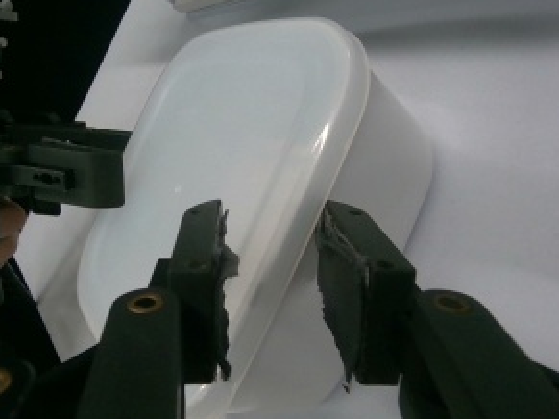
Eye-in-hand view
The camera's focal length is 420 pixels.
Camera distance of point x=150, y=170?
I'd estimate 15.9 cm.
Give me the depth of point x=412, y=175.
About 14.3 cm.
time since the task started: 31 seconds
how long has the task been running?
31 seconds
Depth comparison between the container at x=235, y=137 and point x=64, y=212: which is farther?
Point x=64, y=212 lies farther out.
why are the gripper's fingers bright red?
they're not red, they're black
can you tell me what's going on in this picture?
a black gripper is positioned around the edge of a white plastic container with a lid, sitting on a white surface.
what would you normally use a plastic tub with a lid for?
it's normally used for storing things like food and keeping them covered.
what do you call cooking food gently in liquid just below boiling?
simmering
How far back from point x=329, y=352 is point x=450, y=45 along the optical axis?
I'd say 2.8 cm.
